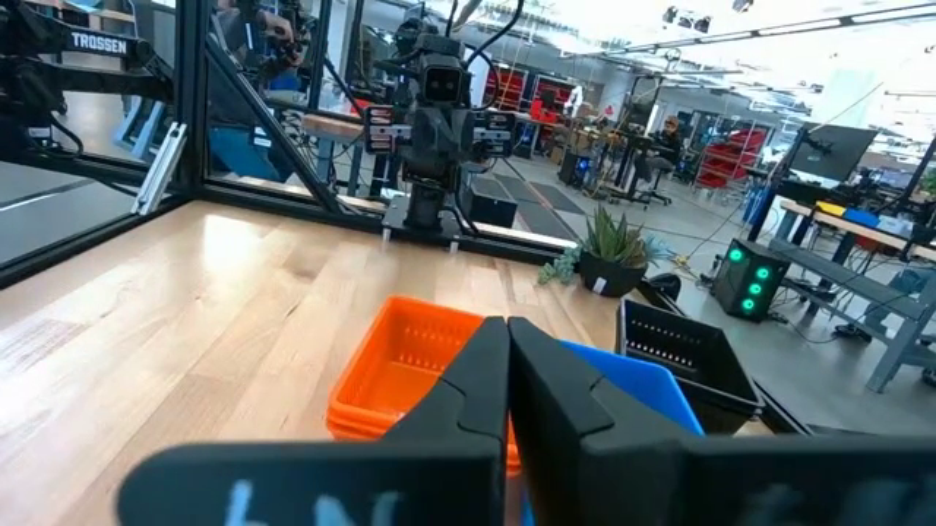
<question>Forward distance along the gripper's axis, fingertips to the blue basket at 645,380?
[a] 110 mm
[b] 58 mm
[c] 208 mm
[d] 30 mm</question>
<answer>[c]</answer>
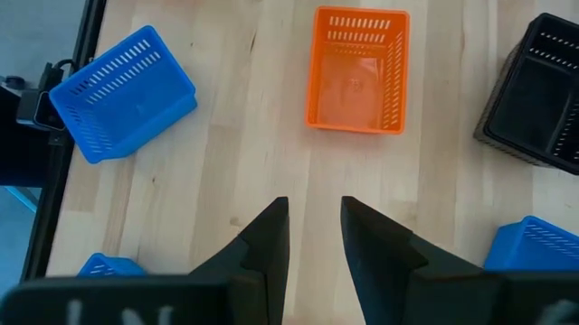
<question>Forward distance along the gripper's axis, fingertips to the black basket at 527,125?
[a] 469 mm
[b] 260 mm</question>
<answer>[b]</answer>
